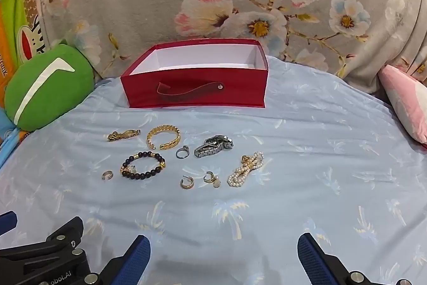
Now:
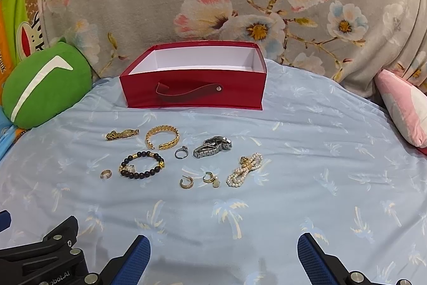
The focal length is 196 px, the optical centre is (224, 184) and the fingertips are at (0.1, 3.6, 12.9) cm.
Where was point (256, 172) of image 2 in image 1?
[258, 172]
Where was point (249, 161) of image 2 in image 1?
[250, 160]
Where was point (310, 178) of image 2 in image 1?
[312, 177]
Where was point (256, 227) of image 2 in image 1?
[257, 227]
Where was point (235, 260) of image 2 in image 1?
[235, 261]
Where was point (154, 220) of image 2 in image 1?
[154, 221]
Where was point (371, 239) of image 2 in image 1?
[375, 240]
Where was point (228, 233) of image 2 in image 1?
[228, 234]
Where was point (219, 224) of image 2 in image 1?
[219, 225]
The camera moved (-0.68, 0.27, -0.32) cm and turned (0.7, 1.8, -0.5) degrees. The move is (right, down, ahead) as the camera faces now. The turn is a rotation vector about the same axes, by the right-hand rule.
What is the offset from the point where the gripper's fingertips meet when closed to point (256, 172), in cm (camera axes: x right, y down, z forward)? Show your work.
In image 1: (258, 172)
Lens distortion: small
Corrected for the turn = (258, 172) rotated by (-0.7, -1.8, 0.5) degrees = (252, 175)
Disparity in x = 252 - 256 = -4 px, too small to triangulate
Depth ≈ 27.2 cm
Right of the camera = (x - centre x) * depth / focal length = (256 - 224) * 27.2 / 196 = 4.4 cm
Down from the camera = (y - centre y) * depth / focal length = (172 - 184) * 27.2 / 196 = -1.7 cm
From the fingertips = (right, down, depth) - fingertips = (4.4, -1.7, 27.2) - (0.1, 3.6, 12.9) = (4.3, -5.3, 14.3) cm
Between the fingers? no
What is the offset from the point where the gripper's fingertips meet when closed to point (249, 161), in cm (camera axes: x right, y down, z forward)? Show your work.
In image 1: (250, 160)
Lens distortion: small
Corrected for the turn = (250, 160) rotated by (-0.7, -1.8, 0.5) degrees = (244, 163)
Disparity in x = 244 - 249 = -5 px, too small to triangulate
Depth ≈ 27.6 cm
Right of the camera = (x - centre x) * depth / focal length = (249 - 224) * 27.6 / 196 = 3.5 cm
Down from the camera = (y - centre y) * depth / focal length = (161 - 184) * 27.6 / 196 = -3.2 cm
From the fingertips = (right, down, depth) - fingertips = (3.5, -3.2, 27.6) - (0.1, 3.6, 12.9) = (3.4, -6.8, 14.7) cm
Between the fingers? no
